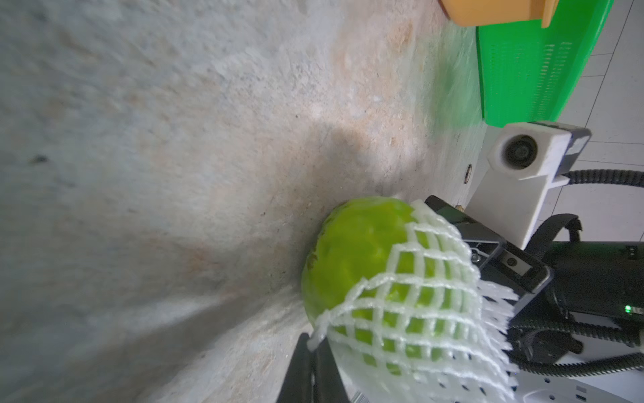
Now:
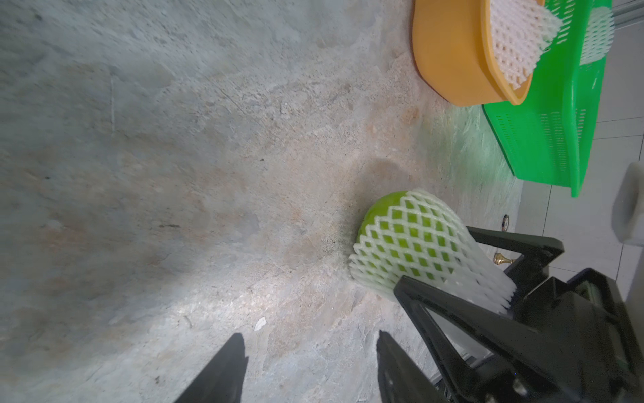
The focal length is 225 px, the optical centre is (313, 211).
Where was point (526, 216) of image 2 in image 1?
[483, 161]
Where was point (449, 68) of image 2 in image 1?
out of view
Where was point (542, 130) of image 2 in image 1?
[539, 67]
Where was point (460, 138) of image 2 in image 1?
[449, 76]
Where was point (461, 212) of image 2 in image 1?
[438, 175]
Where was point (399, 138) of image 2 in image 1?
[384, 78]
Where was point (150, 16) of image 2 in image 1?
out of view
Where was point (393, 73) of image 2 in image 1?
out of view
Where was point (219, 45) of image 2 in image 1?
out of view
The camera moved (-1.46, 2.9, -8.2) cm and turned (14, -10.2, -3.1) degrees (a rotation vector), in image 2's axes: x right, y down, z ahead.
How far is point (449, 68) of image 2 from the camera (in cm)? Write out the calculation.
Match in image 1: out of view, so can't triangulate
Estimated depth ≈ 20.2 cm
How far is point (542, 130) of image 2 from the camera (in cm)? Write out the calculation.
Match in image 1: (539, 67)
Lens distortion: small, but non-square pixels can throw off triangulation
Estimated depth ≈ 31.4 cm
